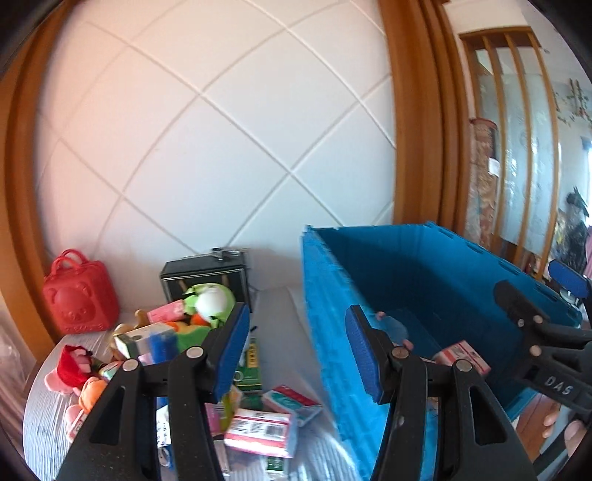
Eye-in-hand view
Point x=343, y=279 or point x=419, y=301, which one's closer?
point x=343, y=279

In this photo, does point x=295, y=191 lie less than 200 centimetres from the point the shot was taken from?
yep

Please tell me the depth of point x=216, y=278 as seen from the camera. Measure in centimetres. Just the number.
62.3

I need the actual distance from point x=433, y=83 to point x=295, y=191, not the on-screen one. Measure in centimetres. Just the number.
75.7

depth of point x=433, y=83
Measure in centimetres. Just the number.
60.8

